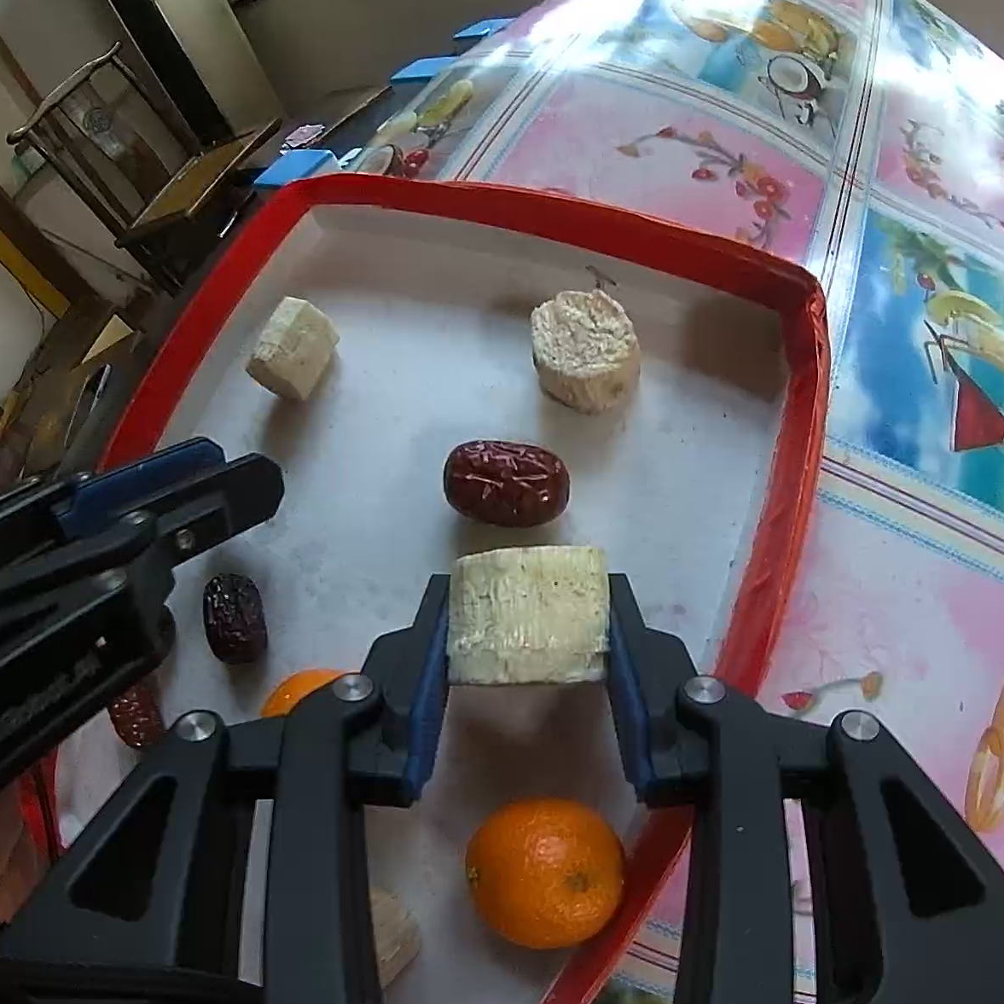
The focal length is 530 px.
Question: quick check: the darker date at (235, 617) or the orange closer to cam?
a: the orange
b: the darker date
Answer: a

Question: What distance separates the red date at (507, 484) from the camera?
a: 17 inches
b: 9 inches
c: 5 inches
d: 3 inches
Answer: c

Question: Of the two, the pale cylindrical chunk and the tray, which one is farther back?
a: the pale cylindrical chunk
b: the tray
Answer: b

